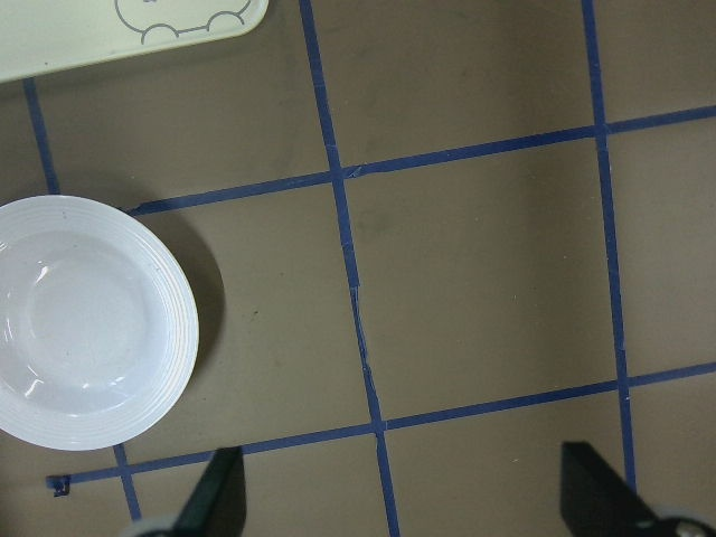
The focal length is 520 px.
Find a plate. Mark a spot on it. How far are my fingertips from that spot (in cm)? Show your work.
Where the fingertips would meet: pixel (398, 455), depth ≈ 16.0 cm
Plate: pixel (101, 324), depth ≈ 47.3 cm
Ahead = object depth − fingertip depth = 47.3 − 16.0 = 31.3 cm
Right of the fingertips ≈ -24.7 cm
Down from the fingertips ≈ -0.6 cm
Distance = √(ahead² + right² + down²) = √(31.3² + (-24.7)² + (-0.6)²) = 39.9 cm
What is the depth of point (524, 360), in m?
0.50
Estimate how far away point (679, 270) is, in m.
0.49
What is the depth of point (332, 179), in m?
0.47
